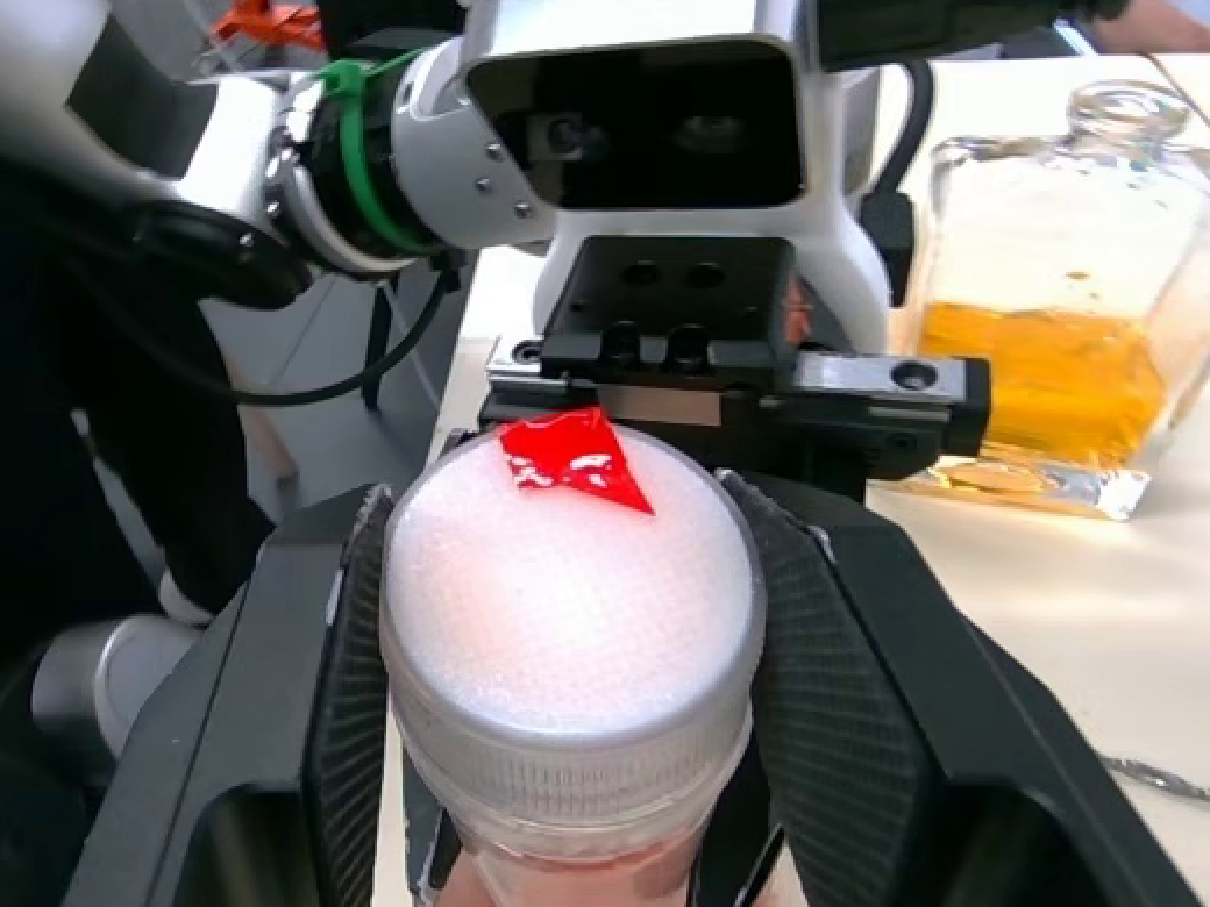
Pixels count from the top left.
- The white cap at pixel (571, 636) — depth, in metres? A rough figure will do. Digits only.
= 0.08
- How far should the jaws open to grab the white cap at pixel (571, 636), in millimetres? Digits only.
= 34
